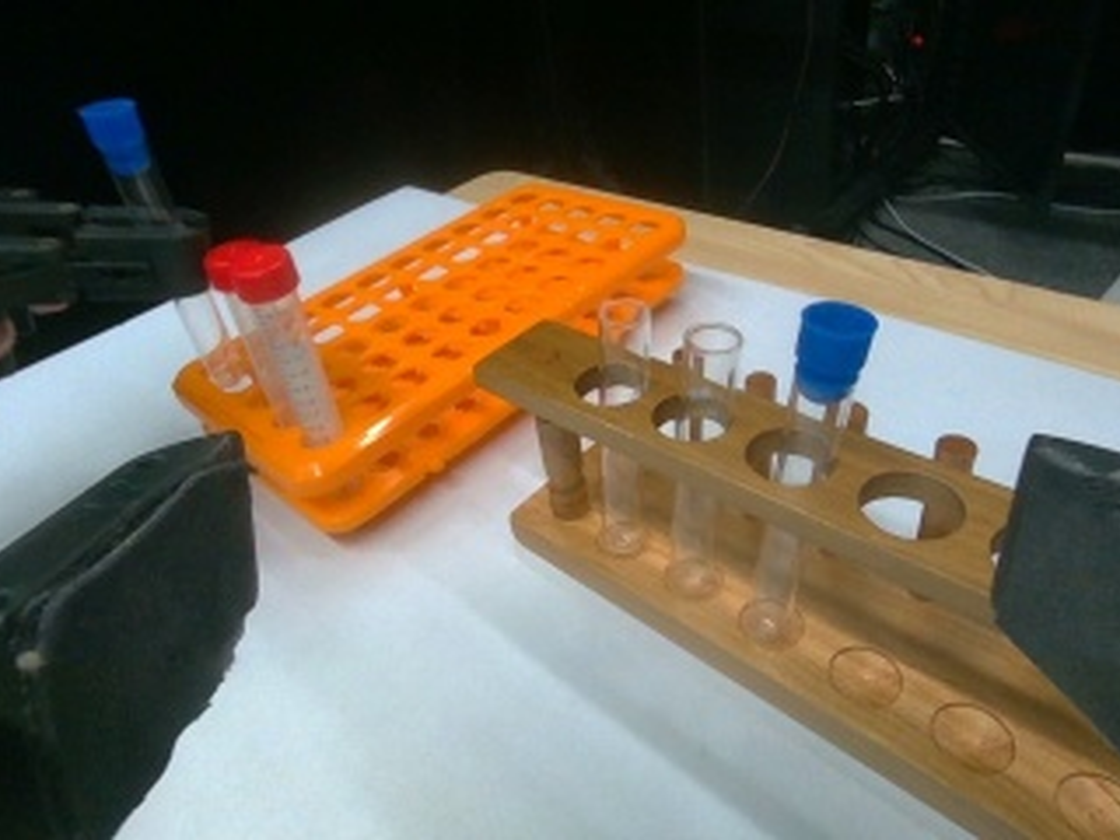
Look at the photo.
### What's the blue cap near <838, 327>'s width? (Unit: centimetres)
1.4 cm

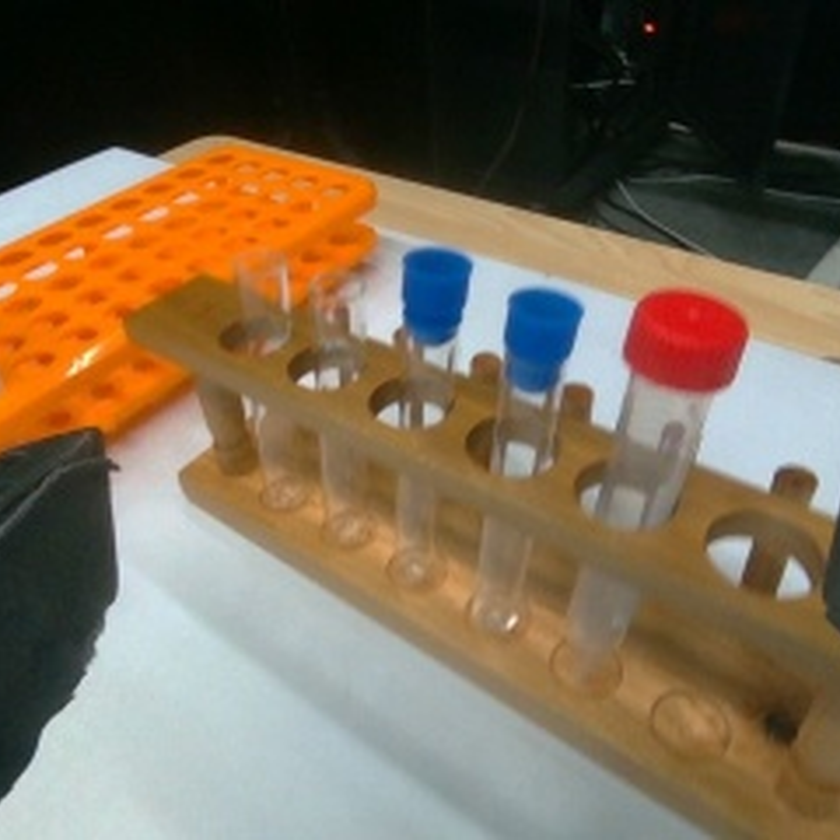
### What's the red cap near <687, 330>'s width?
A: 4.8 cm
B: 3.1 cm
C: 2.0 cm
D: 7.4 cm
C

